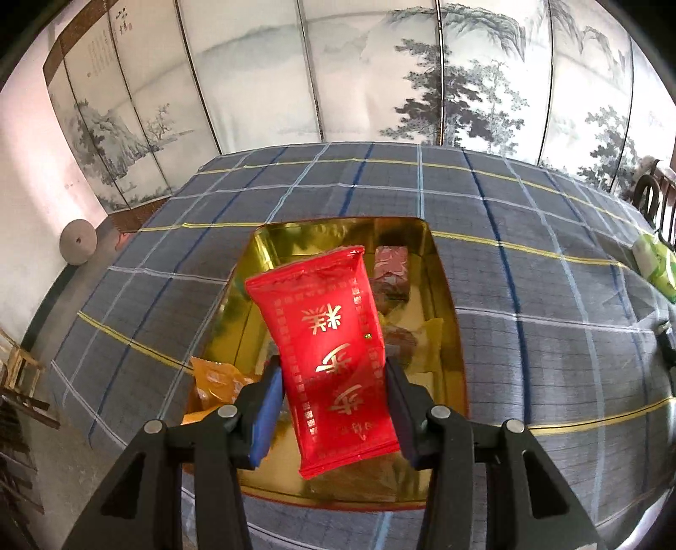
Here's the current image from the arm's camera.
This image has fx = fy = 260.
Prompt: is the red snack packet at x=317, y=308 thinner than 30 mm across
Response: No

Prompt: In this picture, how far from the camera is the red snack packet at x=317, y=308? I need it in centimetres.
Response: 10

